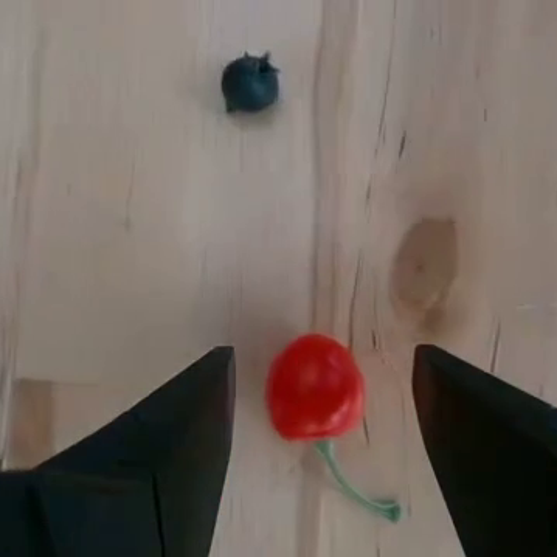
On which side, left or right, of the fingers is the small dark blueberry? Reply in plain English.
Left, no doubt.
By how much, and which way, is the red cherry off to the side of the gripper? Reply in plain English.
Estimate: 0.004 m left.
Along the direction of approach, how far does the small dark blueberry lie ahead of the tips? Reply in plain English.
Still 0.041 m.
